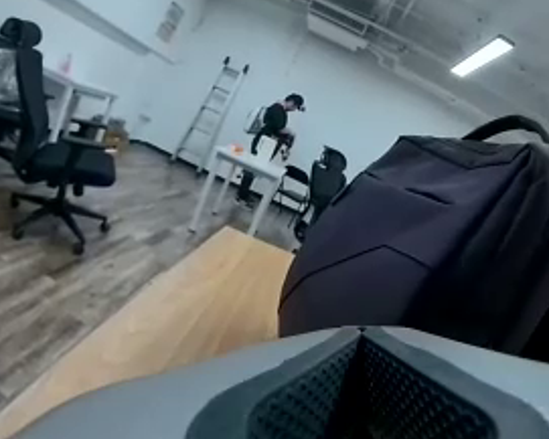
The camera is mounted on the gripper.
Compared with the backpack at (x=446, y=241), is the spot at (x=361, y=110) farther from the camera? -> Yes
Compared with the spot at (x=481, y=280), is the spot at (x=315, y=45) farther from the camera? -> Yes
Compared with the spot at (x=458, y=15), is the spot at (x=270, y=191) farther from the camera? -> No
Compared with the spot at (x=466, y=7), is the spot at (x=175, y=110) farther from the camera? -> Yes
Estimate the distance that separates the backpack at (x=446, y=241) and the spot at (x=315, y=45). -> Approximately 5.06 m.
